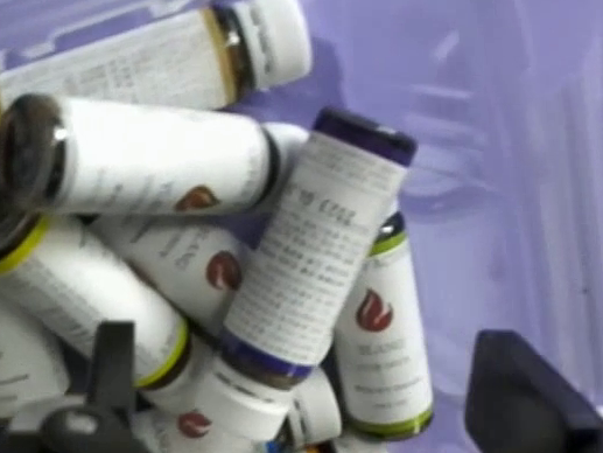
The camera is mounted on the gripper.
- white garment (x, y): no white garment in view
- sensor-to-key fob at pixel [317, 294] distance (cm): key fob not visible
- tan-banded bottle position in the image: [138, 68]
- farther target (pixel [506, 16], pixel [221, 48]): pixel [506, 16]
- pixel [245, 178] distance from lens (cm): 20
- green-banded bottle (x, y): [386, 353]
